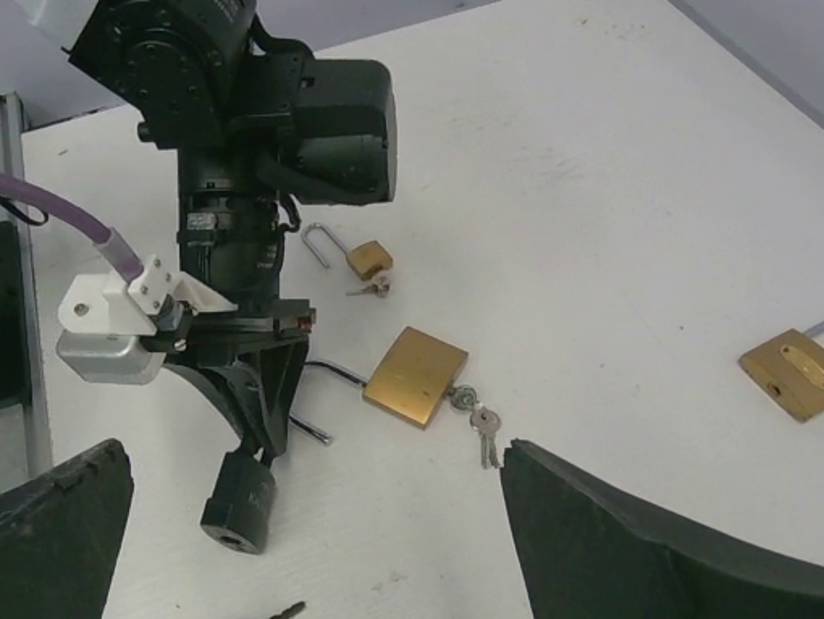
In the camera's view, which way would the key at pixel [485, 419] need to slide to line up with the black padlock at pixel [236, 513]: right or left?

left

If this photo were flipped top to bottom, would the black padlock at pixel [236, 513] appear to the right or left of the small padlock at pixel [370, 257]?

left

